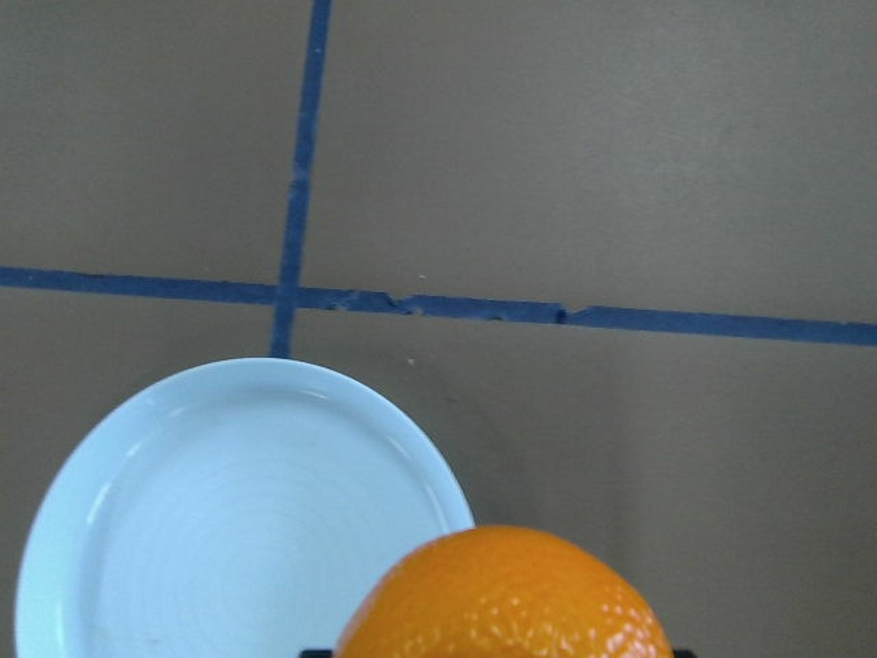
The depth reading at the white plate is twenty-seven centimetres.
